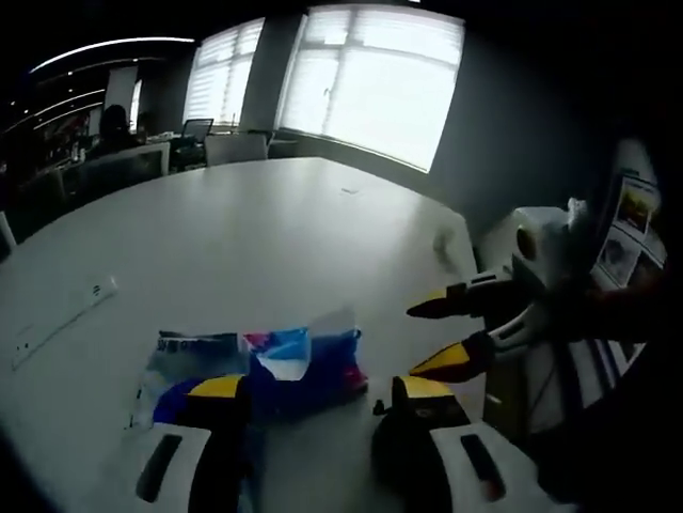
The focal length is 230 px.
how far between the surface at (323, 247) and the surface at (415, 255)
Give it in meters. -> Roughly 0.229 m
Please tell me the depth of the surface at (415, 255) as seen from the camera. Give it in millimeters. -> Roughly 528 mm
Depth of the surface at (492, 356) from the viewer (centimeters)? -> Roughly 13.1 cm
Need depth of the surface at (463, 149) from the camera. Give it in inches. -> Roughly 56.8 in
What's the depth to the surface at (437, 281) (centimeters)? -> Roughly 46.0 cm
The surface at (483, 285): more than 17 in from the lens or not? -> No
